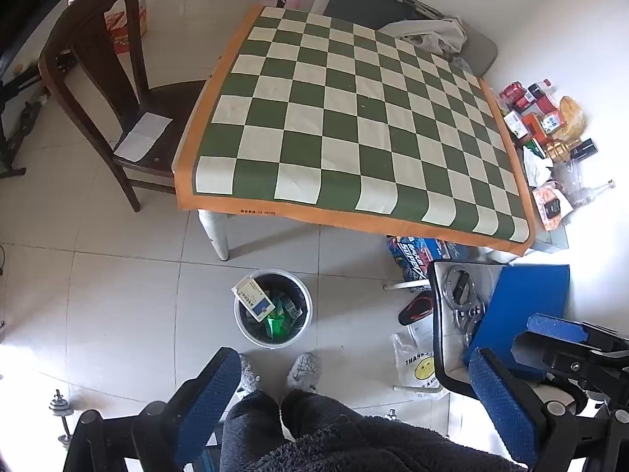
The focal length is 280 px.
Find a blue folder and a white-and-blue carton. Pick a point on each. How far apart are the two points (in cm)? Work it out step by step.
Blue folder: pixel (528, 305), depth ≈ 81.7 cm
White-and-blue carton: pixel (254, 298), depth ≈ 79.3 cm
Offset across the image ≈ 89.7 cm
Depth offset = 81.7 - 79.3 = 2.4 cm
Total distance = √(offset across the image² + depth offset²) = √(89.7² + 2.4²) = 89.7 cm
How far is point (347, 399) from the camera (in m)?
1.099
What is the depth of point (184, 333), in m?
0.910
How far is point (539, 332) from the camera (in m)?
0.204
